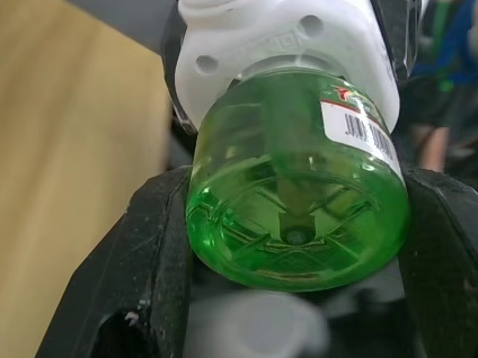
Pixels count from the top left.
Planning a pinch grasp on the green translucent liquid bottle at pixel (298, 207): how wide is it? 3.8 cm
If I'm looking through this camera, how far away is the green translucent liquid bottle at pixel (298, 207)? 7.8 cm
